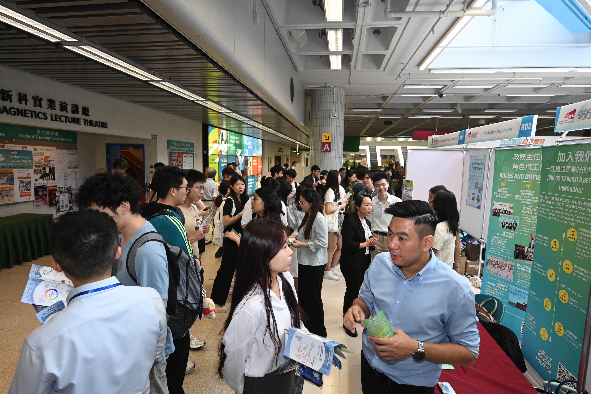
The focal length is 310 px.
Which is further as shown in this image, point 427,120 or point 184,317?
point 427,120

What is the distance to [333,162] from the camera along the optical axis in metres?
9.89

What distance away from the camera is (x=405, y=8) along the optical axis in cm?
489

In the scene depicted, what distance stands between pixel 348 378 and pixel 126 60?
160 inches

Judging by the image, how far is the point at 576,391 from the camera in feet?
7.17

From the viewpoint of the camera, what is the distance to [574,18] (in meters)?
5.86

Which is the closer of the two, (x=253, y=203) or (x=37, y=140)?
(x=253, y=203)

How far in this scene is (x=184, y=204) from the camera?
3.51 metres

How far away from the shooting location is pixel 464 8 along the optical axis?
4.59m

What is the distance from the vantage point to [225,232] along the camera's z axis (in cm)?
425

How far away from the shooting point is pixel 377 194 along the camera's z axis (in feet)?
16.6

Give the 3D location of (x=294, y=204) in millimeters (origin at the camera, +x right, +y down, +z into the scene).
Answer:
(-9, 93, 3961)

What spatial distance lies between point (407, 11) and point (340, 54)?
2261 millimetres

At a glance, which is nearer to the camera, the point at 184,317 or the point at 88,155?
the point at 184,317

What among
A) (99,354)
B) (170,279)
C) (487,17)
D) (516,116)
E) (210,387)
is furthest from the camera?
(516,116)

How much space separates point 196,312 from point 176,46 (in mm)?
2490

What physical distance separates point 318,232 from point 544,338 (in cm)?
218

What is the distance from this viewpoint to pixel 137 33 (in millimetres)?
2730

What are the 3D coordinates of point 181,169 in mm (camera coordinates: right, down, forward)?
(-864, -207, 2350)

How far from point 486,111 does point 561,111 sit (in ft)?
42.4

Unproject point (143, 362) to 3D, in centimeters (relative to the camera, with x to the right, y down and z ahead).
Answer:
(-61, 67, 125)

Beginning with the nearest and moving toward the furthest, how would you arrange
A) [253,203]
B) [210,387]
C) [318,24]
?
1. [210,387]
2. [253,203]
3. [318,24]

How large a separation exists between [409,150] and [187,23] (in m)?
5.00
